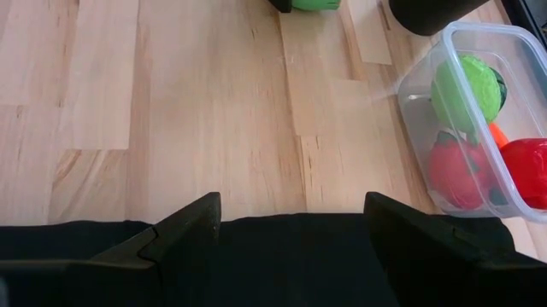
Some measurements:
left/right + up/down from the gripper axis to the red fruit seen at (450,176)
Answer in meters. Shift 0.143 meters right and 0.044 meters down.
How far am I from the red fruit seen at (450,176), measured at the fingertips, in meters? roughly 0.192 meters
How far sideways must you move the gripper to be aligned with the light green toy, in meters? Just about 0.162 meters right.
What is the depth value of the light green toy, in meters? The depth is 0.227 meters.
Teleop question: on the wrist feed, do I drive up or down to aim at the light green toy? I'd say up.
